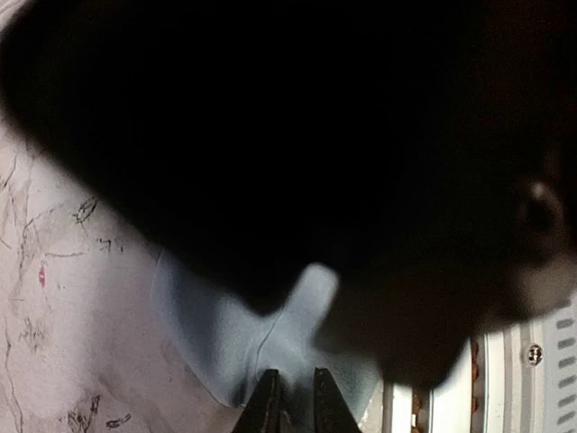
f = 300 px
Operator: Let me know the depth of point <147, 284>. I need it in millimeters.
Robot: around 106 mm
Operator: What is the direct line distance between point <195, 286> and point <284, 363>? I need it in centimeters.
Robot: around 4.2 cm
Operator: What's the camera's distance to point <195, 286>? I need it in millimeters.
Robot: around 107 mm
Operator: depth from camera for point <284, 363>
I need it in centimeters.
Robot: around 9.8 cm
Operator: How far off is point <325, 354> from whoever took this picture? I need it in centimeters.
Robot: around 10.1 cm
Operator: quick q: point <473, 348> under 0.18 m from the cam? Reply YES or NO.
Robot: YES
